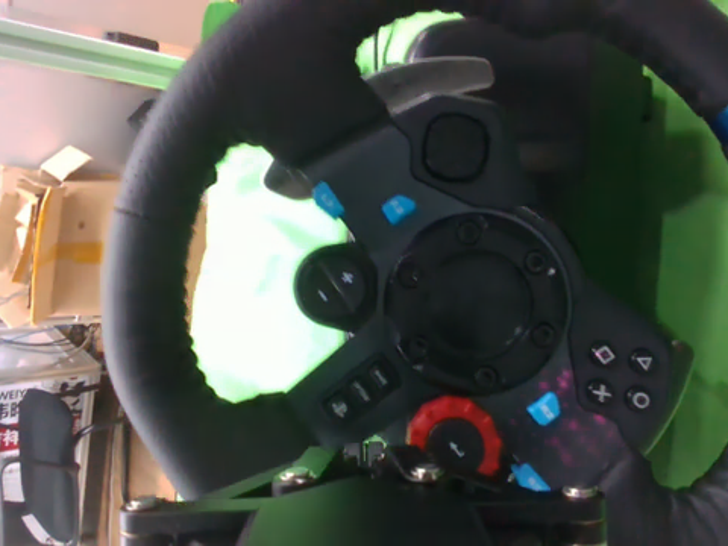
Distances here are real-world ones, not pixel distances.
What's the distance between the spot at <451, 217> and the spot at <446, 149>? 2.6 cm
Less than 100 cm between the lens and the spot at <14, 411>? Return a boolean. false
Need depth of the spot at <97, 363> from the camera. 276.9 cm
